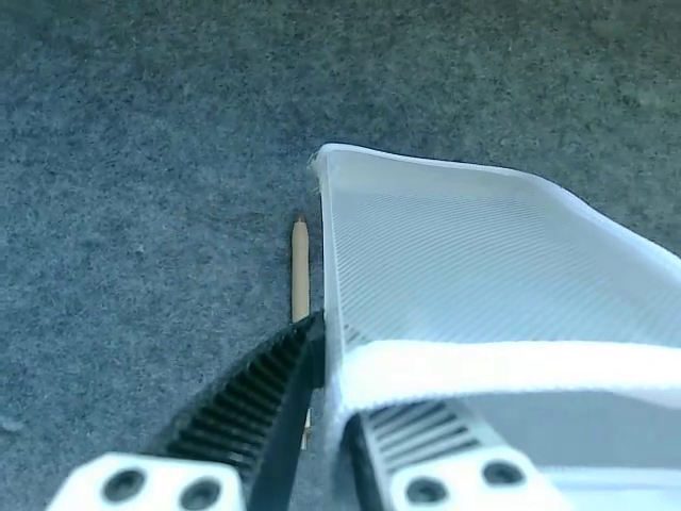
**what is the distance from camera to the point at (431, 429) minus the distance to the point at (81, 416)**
About -0.218 m.

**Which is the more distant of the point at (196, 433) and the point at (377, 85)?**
The point at (377, 85).

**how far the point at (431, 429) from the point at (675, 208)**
About 0.317 m.

